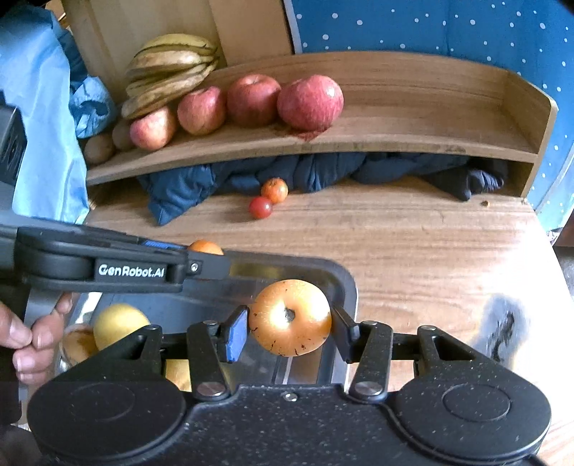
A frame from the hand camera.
Query: what depth is the spot at pixel [512, 283] at
In cm, please.
Result: roughly 18.5 cm
Query: For the spot at pixel [376, 84] and the spot at pixel [179, 308], whose distance to the camera is larger?
Result: the spot at pixel [376, 84]
Query: Looking at this photo, what's the depth of the spot at pixel [400, 302]? In cm, please.
Result: roughly 20.4 cm
